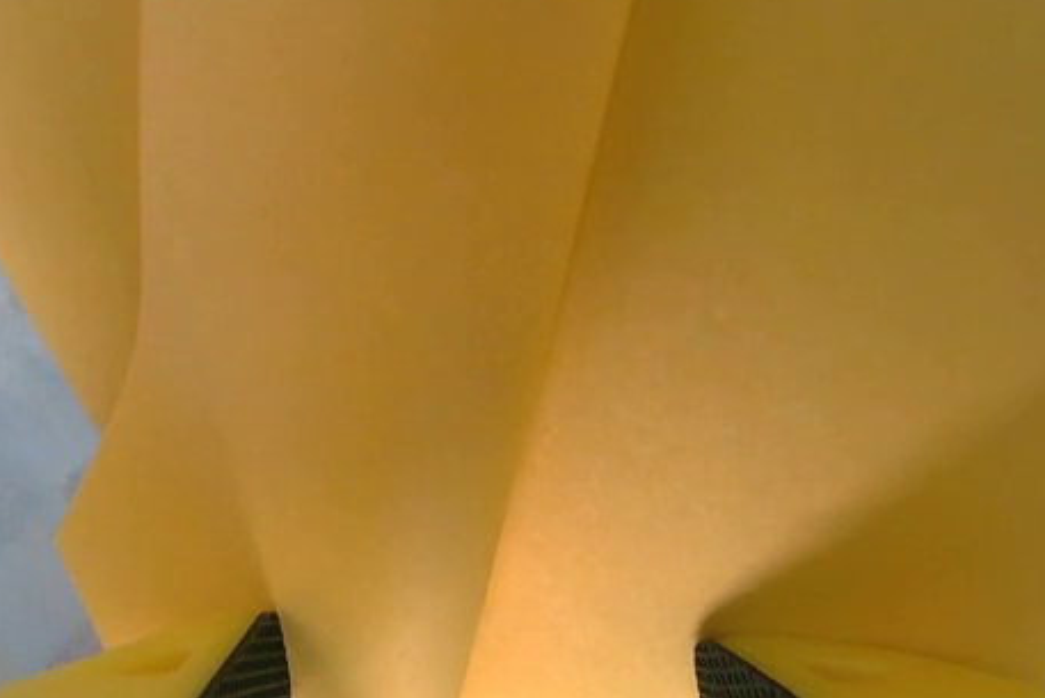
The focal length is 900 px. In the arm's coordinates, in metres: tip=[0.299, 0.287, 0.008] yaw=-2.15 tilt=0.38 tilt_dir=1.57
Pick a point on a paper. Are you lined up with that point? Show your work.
Paper: at (460, 223)
Going straight down, the gripper lands at: (506, 655)
Error right in the image ~ -0.003 m
Error up in the image ~ 0.053 m
Image right, in the arm's axes = (cos(yaw), sin(yaw)) = (cos(-2.15), sin(-2.15)) = (-0.547, -0.837)
Image up, in the arm's axes = (-sin(yaw), cos(yaw)) = (0.837, -0.547)
Move = error right * image right + error up * image up = -0.003 * (-0.547, -0.837) + 0.053 * (0.837, -0.547) = (0.046, -0.026) m
Goal = tip + move = (0.299, 0.287) + (0.046, -0.026) = (0.345, 0.261) m
Distance to move = sqrt(0.046**2 + (-0.026)**2) = 0.053 m
Lined up (within 0.02 m)? 0.053 >= 0.02, so no
